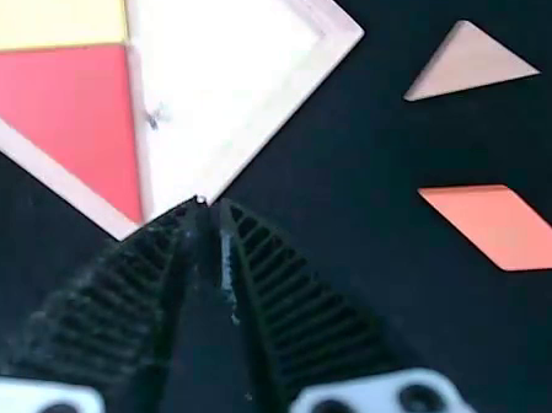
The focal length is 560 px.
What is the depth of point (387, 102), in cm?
22.0
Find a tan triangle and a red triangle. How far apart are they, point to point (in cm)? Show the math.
Tan triangle: at (467, 60), depth ≈ 21.3 cm
Red triangle: at (62, 112), depth ≈ 21.5 cm
Difference across the image ≈ 15.6 cm
Depth difference = 21.5 - 21.3 = 0.2 cm
Distance = sqrt(difference across the image^2 + depth difference^2) = sqrt(15.6^2 + 0.2^2) = 15.6 cm
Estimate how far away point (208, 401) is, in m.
0.25
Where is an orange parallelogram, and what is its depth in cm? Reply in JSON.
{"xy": [500, 226], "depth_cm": 22.8}
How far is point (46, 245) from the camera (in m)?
0.23
